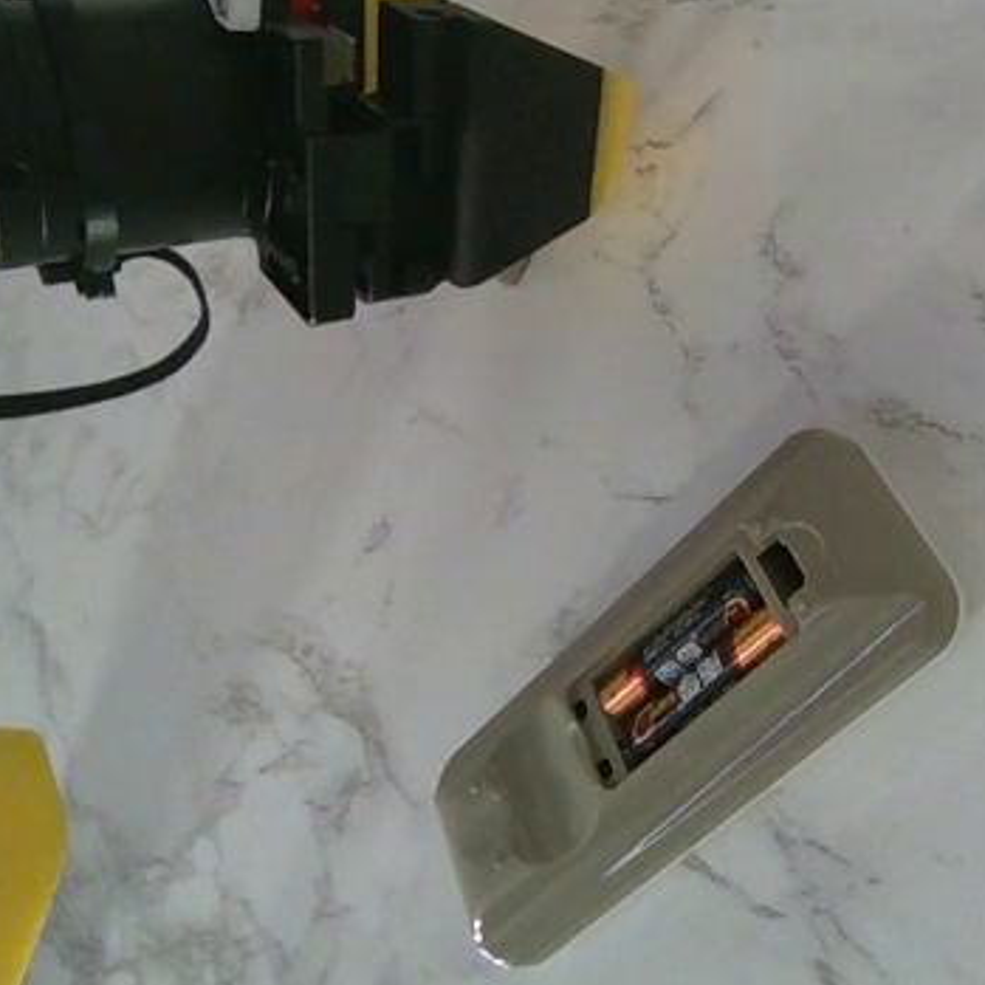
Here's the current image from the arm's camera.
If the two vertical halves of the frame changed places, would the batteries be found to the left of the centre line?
Yes.
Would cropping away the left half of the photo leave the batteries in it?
Yes.
